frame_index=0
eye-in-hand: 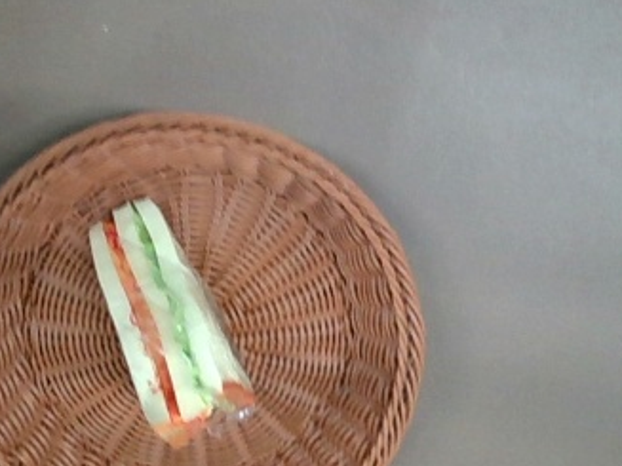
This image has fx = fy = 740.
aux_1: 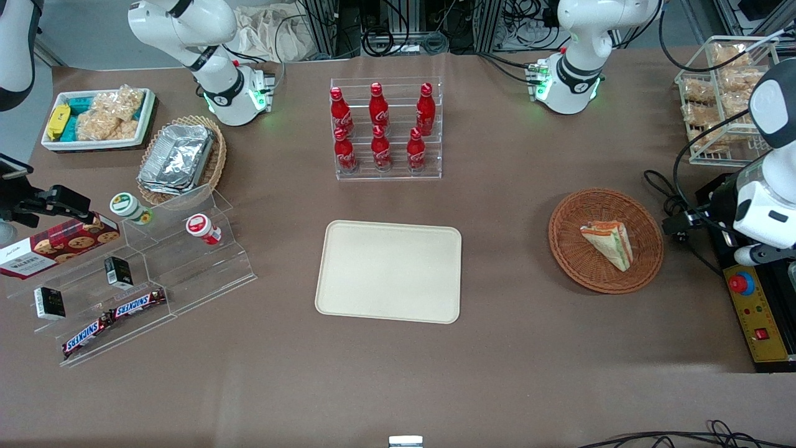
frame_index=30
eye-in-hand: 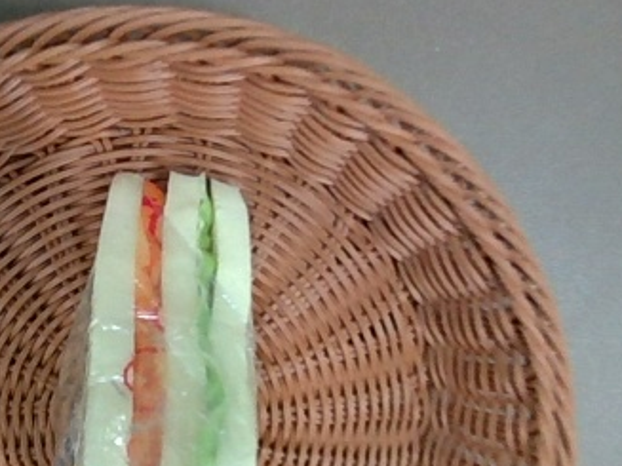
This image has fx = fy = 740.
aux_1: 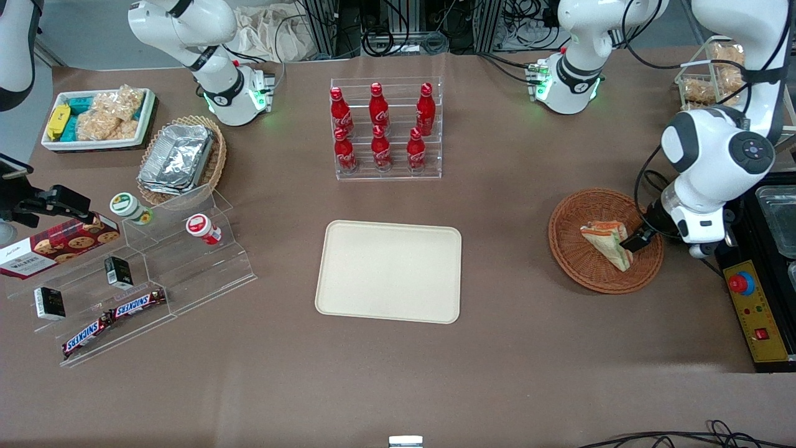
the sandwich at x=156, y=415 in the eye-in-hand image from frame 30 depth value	0.199 metres
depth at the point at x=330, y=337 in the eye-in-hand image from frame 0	0.490 metres
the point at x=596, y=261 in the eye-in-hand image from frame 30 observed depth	0.315 metres
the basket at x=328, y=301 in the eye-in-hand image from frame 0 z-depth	0.487 metres
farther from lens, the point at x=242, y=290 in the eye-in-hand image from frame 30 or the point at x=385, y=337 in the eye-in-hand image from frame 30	The point at x=385, y=337 in the eye-in-hand image from frame 30
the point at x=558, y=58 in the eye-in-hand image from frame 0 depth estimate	0.484 metres
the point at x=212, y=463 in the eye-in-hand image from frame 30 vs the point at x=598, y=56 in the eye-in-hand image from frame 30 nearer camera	The point at x=212, y=463 in the eye-in-hand image from frame 30
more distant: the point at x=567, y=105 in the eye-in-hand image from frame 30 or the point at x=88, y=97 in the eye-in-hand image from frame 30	The point at x=567, y=105 in the eye-in-hand image from frame 30
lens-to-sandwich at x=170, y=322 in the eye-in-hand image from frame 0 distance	0.401 metres
